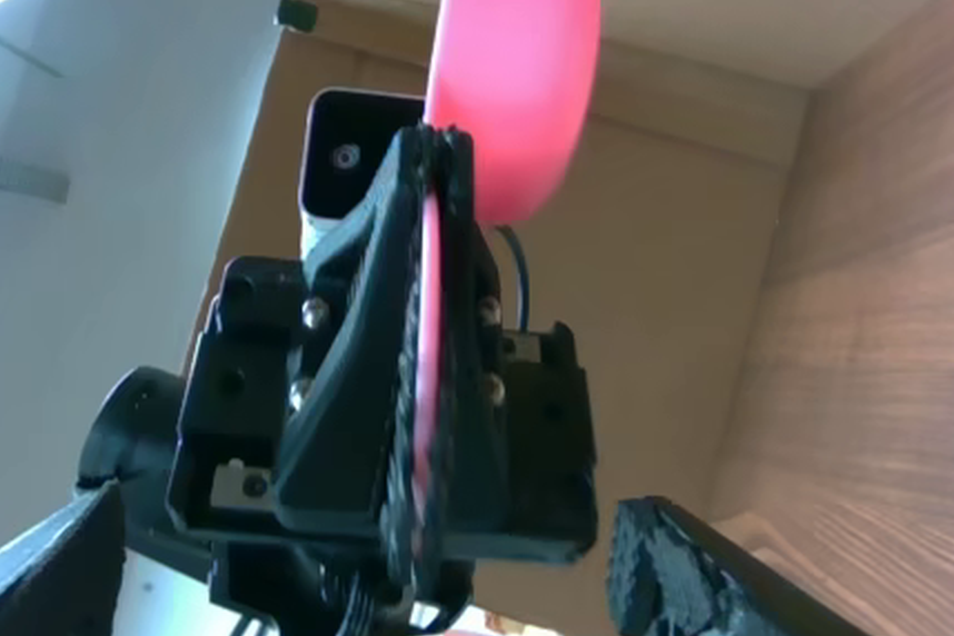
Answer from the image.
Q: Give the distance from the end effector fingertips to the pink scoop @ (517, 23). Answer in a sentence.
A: The pink scoop @ (517, 23) sits 90 millimetres from the gripper's fingertips.
